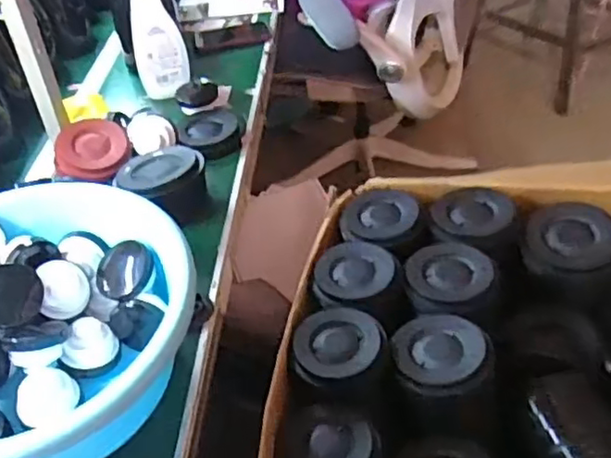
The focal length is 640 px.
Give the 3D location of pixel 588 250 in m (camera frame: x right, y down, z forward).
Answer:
(0.367, 0.030, 0.931)

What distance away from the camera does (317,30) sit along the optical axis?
1.437m

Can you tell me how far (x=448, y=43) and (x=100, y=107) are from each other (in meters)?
0.997

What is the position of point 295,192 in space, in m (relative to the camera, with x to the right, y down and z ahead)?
(-0.030, -0.081, 1.452)

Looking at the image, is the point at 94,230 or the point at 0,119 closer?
the point at 94,230

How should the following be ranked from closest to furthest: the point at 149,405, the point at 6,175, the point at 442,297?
the point at 149,405 → the point at 442,297 → the point at 6,175

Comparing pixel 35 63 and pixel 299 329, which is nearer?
pixel 299 329

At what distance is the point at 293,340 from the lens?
0.831m

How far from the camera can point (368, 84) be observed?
1.743 m

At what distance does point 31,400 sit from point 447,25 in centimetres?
140.4

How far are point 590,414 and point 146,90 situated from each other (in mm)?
859

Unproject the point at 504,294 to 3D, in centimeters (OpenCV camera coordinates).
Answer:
(26.0, 9.0, 92.0)

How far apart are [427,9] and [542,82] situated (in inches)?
44.50

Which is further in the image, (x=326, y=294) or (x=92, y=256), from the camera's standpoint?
(x=326, y=294)

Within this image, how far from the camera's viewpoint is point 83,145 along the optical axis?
0.968 metres

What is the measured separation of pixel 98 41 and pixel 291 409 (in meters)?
0.934

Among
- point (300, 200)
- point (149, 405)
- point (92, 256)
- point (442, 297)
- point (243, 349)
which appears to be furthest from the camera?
point (300, 200)

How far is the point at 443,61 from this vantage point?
1775 millimetres

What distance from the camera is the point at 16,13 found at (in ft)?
2.931

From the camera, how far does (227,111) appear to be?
3.556 ft

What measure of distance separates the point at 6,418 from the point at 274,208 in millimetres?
849

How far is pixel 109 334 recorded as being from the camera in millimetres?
719

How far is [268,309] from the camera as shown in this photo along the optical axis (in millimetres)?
1081
